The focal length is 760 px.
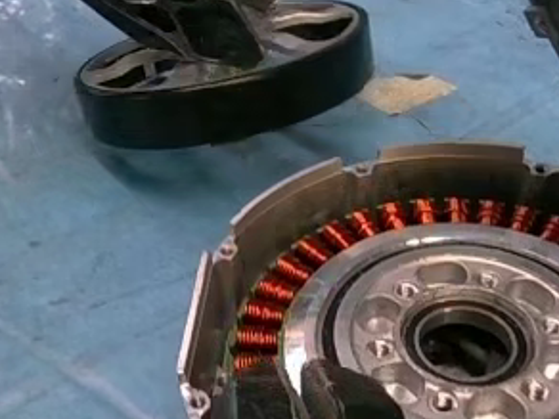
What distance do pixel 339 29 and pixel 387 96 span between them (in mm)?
33

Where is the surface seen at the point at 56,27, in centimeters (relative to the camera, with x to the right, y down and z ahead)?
(-8.5, -6.8, 29.0)

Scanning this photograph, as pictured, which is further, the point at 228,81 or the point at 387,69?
the point at 387,69

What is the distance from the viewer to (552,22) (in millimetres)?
132

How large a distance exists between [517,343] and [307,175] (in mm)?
49

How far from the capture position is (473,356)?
130mm

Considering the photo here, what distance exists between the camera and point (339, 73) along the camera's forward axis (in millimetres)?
200

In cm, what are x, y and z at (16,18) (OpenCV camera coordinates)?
(-10.4, -7.5, 30.0)

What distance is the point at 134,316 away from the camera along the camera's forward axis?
6.74 inches

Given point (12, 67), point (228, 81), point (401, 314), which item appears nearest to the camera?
point (401, 314)

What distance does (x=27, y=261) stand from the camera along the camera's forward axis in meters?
0.188

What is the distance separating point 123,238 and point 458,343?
0.095 metres

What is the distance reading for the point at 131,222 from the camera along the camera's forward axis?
198mm

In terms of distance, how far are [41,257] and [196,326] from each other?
82 millimetres

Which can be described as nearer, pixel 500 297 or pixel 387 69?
pixel 500 297

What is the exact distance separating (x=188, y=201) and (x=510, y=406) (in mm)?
111

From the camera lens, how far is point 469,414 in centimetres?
11.5

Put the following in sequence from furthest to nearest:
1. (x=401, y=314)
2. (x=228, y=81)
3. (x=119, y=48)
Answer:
(x=119, y=48) > (x=228, y=81) > (x=401, y=314)

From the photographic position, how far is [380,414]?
0.258 ft

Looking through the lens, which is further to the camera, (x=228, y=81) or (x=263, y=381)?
(x=228, y=81)

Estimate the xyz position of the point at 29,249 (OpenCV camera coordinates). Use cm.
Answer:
(-6.5, 1.0, 19.1)

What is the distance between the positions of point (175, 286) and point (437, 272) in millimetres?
67

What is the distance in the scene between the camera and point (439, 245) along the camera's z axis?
141 mm
